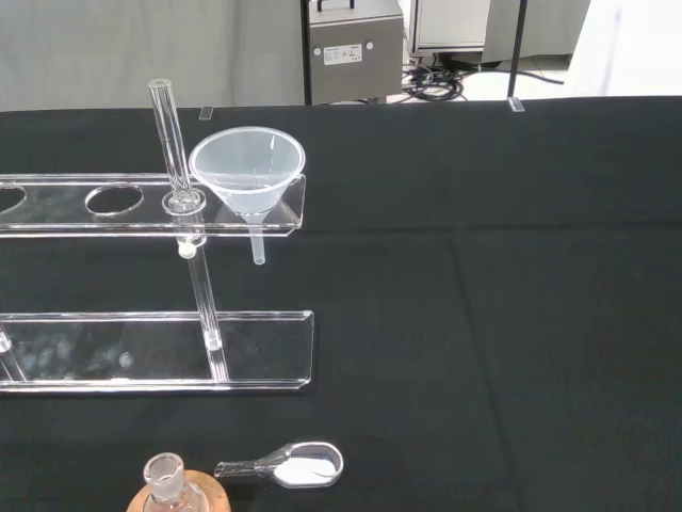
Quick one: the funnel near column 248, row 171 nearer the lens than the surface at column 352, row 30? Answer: yep
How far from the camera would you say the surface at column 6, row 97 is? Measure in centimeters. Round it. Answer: 186 cm, roughly.
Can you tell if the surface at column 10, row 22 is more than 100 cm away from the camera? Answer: yep
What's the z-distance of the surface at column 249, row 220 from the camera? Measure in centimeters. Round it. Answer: 51 cm from the camera.
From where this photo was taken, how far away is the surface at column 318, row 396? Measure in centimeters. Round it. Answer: Depth: 61 cm.
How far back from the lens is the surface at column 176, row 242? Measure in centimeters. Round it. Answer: That's 79 cm.
